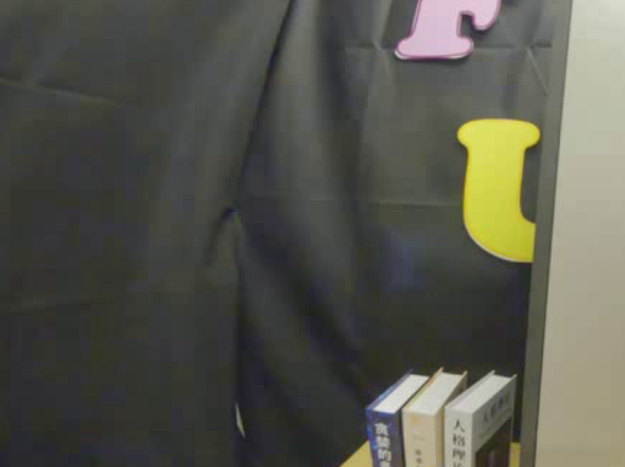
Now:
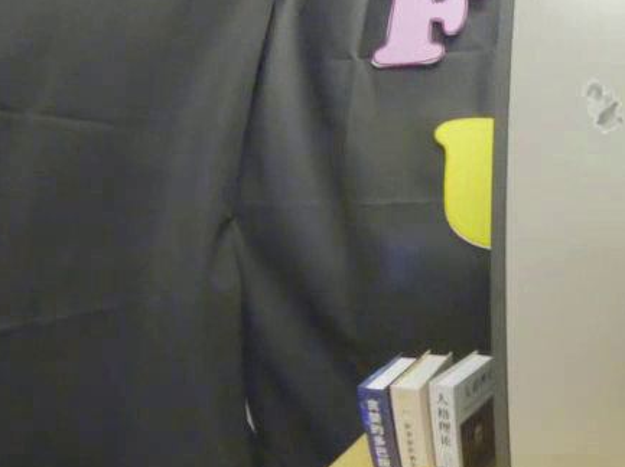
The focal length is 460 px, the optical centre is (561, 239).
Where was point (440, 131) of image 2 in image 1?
[464, 131]
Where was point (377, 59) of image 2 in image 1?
[401, 50]
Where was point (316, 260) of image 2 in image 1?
[322, 259]
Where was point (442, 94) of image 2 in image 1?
[468, 91]
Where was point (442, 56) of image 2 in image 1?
[470, 52]
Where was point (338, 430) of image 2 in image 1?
[337, 440]
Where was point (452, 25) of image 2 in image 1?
[483, 19]
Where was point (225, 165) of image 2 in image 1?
[231, 152]
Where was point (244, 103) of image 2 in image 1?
[256, 87]
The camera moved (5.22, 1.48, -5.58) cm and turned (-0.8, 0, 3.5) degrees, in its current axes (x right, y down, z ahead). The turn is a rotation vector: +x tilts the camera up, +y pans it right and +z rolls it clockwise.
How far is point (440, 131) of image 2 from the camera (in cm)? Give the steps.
In image 1: (464, 131)
Lens distortion: too large to triangulate
Depth ≈ 98.2 cm
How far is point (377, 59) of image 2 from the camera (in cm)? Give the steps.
In image 1: (401, 50)
Lens distortion: too large to triangulate
Depth ≈ 101.5 cm
